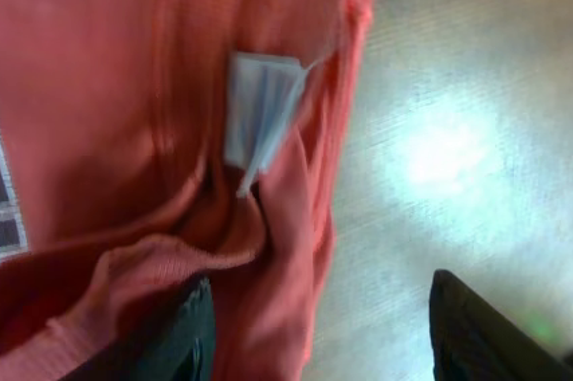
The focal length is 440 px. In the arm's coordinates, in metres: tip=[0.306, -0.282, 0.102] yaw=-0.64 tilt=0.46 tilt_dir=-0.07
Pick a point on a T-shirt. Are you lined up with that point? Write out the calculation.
T-shirt: at (79, 7)
Spot straight below the gripper: (245, 190)
Gap right in the image ~ -0.052 m
Gap up in the image ~ 0.066 m
Image right, in the arm's axes = (cos(yaw), sin(yaw)) = (cos(-0.64), sin(-0.64)) = (0.802, -0.597)
Image up, in the arm's axes = (-sin(yaw), cos(yaw)) = (0.597, 0.802)
Move = gap right * image right + gap up * image up = -0.052 * (0.802, -0.597) + 0.066 * (0.597, 0.802) = (-0.002, 0.084) m
Goal = tip + move = (0.306, -0.282) + (-0.002, 0.084) = (0.304, -0.198) m
Distance to move = sqrt((-0.002)**2 + 0.084**2) = 0.084 m
Lined up (within 0.02 m)? 0.084 >= 0.02, so no
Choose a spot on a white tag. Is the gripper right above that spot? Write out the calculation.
White tag: at (265, 77)
Spot straight below the gripper: (245, 190)
Gap right in the image ~ 0.008 m
Gap up in the image ~ 0.042 m
Image right, in the arm's axes = (cos(yaw), sin(yaw)) = (cos(-0.64), sin(-0.64)) = (0.802, -0.597)
Image up, in the arm's axes = (-sin(yaw), cos(yaw)) = (0.597, 0.802)
Move = gap right * image right + gap up * image up = 0.008 * (0.802, -0.597) + 0.042 * (0.597, 0.802) = (0.031, 0.029) m
Goal = tip + move = (0.306, -0.282) + (0.031, 0.029) = (0.337, -0.253) m
Distance to move = sqrt(0.031**2 + 0.029**2) = 0.042 m
Lined up (within 0.02 m)? 0.042 >= 0.02, so no
